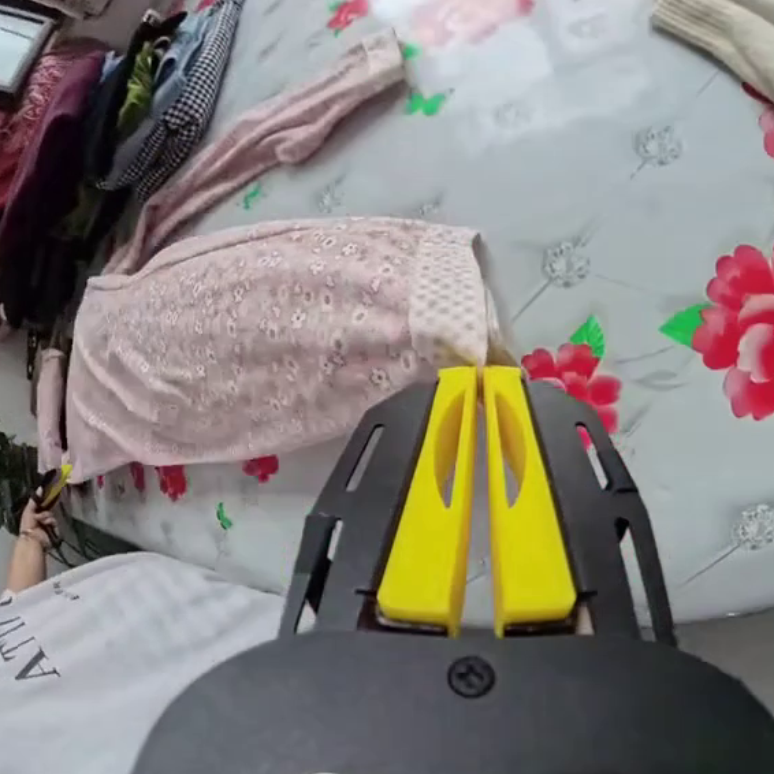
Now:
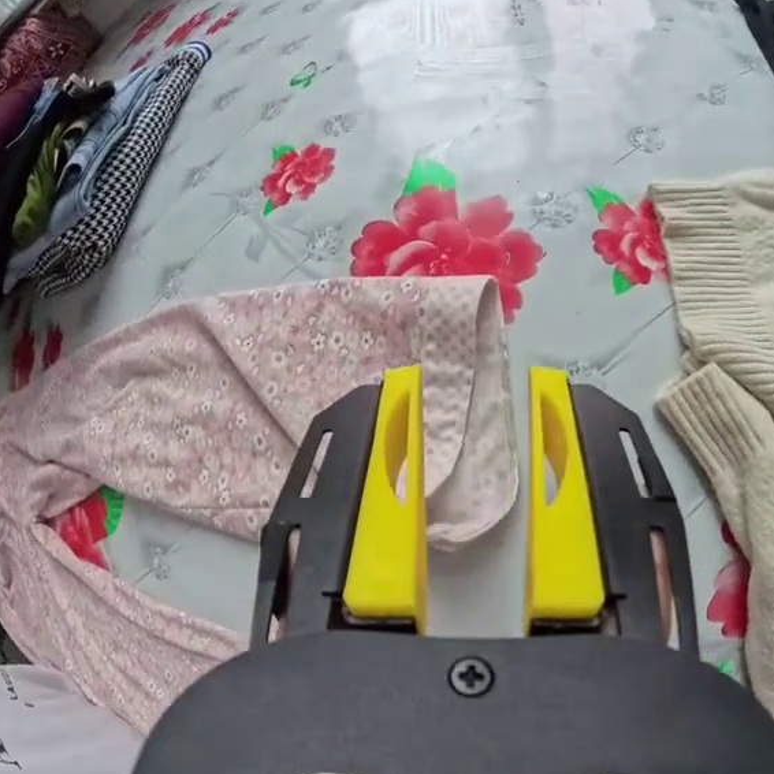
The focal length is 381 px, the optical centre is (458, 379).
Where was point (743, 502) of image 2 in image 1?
[743, 56]
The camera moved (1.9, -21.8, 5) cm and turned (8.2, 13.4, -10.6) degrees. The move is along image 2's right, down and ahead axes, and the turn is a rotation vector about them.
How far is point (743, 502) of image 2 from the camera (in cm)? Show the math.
In image 1: (743, 56)
Lens distortion: too large to triangulate
Depth ≈ 17.0 cm
